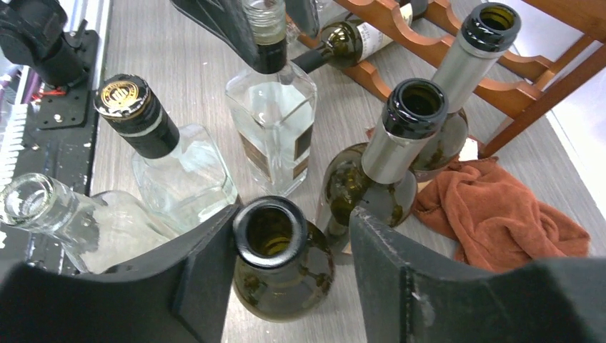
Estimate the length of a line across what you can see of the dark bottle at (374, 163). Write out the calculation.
Real size ≈ 5.7 cm
Endpoints: (341, 151), (414, 178)
Size in the image = √((414 - 341)² + (178 - 151)²) = 78 px
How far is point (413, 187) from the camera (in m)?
0.230
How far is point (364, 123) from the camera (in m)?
0.482
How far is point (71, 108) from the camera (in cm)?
47.5
